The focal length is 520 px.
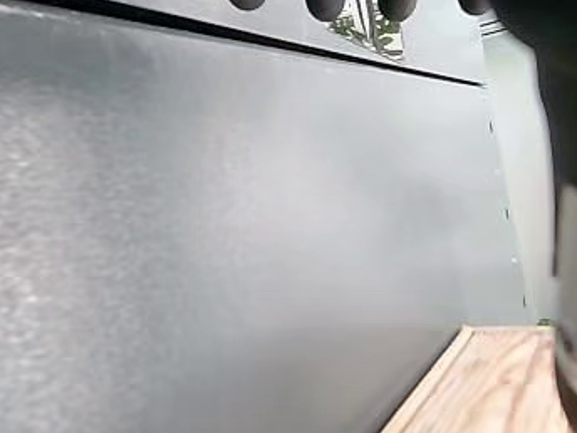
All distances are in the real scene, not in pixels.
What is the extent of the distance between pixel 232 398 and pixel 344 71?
7.15 inches

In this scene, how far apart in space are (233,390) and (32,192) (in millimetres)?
97

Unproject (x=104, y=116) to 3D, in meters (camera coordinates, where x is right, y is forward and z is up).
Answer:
(-0.052, 0.162, 0.030)

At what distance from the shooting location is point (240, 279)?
20.4 centimetres

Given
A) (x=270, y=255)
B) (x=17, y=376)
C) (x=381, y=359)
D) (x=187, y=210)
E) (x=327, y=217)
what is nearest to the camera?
(x=17, y=376)

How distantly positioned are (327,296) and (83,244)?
0.126 meters

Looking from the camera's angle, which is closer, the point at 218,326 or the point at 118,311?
the point at 118,311

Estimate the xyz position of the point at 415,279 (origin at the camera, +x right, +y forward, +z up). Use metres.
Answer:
(0.083, 0.341, -0.041)

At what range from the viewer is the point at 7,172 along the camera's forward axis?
13.9 cm

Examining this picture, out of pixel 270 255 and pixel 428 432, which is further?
pixel 428 432

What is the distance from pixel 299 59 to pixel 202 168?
9.2cm

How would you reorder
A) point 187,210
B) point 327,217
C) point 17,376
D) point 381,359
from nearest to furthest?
point 17,376 → point 187,210 → point 327,217 → point 381,359

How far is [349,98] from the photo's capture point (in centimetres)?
29.2

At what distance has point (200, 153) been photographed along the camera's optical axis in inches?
7.60

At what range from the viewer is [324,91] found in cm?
26.9

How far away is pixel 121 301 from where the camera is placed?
0.532 feet

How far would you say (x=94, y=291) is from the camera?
0.156 m

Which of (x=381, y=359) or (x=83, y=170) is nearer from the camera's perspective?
(x=83, y=170)

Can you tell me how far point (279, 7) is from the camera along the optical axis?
24.2 centimetres

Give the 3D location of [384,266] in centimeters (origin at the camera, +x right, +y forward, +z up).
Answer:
(5.7, 30.5, -2.9)

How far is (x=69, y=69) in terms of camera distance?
0.154 meters

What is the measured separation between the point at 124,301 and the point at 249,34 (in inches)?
4.68

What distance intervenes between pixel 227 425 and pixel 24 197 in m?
0.102
